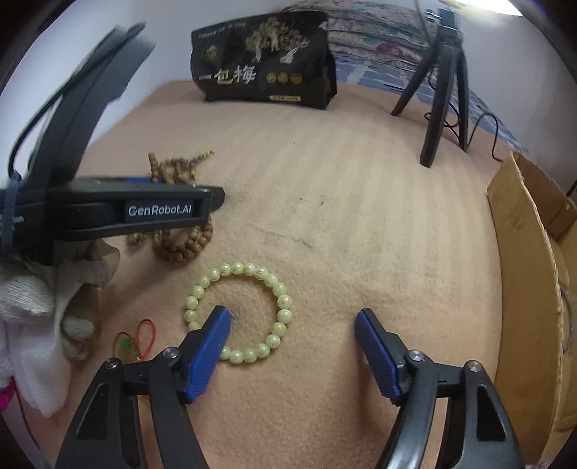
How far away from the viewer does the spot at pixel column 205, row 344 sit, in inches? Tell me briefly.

Around 3.2 inches.

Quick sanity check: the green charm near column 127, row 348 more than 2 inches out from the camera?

Yep

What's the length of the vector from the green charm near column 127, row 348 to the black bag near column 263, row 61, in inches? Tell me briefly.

Approximately 14.1 inches.

